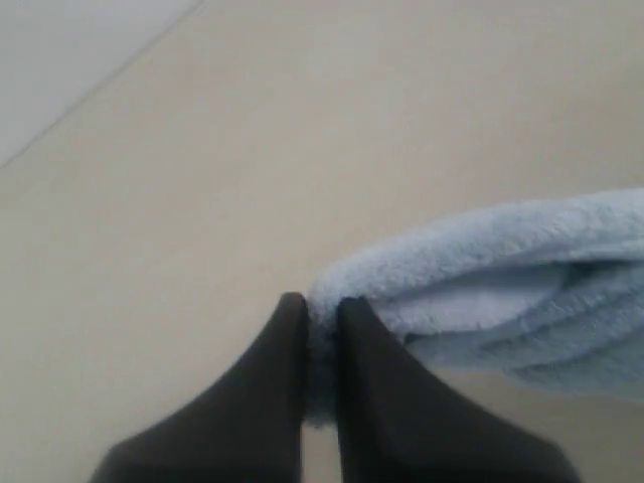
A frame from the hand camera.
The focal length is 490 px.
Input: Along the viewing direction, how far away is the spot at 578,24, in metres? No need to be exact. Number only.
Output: 0.32
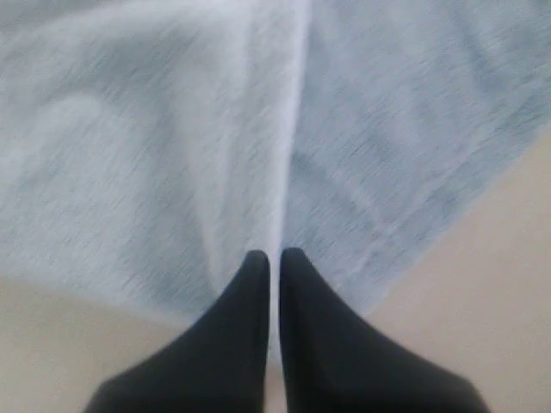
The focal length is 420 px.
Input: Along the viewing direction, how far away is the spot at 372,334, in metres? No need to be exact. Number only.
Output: 0.07
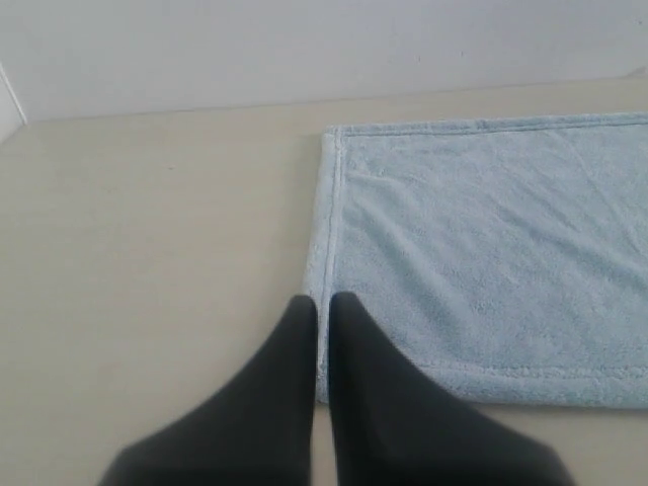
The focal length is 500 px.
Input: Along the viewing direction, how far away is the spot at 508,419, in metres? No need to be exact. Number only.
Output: 0.28
